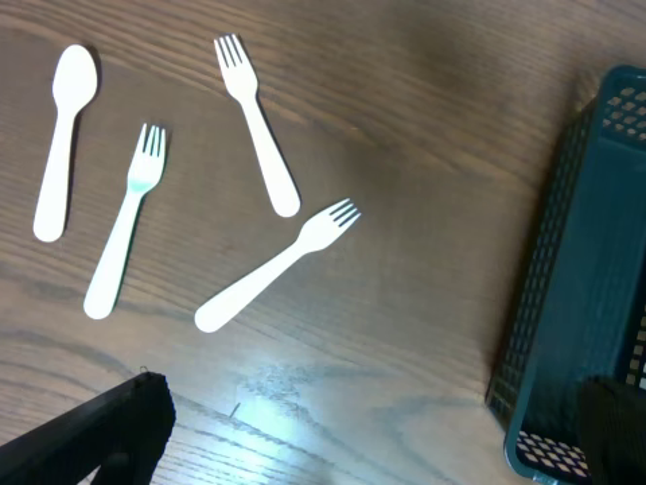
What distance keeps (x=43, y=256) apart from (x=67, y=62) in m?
0.162

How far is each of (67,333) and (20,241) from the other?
8.4 cm

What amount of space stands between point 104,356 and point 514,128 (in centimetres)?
39.6

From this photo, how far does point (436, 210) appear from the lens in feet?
1.212

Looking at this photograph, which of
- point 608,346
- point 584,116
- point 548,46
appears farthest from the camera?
point 548,46

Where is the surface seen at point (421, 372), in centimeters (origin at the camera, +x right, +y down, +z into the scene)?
(8.3, 10.9, 35.9)

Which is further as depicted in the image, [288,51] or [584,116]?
[288,51]

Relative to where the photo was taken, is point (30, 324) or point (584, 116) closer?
point (584, 116)

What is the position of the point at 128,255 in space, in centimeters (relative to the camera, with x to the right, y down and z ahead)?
(-15.7, 1.0, 37.4)

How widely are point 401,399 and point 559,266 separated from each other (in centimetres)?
16.6

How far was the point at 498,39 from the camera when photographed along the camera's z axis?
15.01 inches

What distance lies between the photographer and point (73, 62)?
385 millimetres

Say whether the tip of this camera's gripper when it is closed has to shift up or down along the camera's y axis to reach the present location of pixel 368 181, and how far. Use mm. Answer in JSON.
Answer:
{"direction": "up", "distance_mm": 86}

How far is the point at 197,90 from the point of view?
38.4 centimetres

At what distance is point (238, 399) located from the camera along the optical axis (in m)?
0.363

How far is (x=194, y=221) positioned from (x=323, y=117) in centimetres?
14.0

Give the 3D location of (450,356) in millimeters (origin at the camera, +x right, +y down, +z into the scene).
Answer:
(108, 96, 359)

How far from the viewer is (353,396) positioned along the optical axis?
14.15 inches

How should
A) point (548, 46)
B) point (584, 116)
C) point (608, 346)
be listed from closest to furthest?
point (584, 116) → point (608, 346) → point (548, 46)

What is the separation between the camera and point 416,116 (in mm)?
377

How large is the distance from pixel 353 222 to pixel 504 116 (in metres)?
0.166

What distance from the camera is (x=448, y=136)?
37.5 cm

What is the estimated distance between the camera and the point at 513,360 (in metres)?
0.317

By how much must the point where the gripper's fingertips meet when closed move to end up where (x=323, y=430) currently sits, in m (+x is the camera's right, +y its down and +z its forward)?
(-0.008, 0.120, 0.264)

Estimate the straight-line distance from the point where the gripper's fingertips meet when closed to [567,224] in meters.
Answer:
0.260

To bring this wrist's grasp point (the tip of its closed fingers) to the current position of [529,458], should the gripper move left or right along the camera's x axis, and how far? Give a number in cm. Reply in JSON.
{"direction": "right", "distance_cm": 13.0}
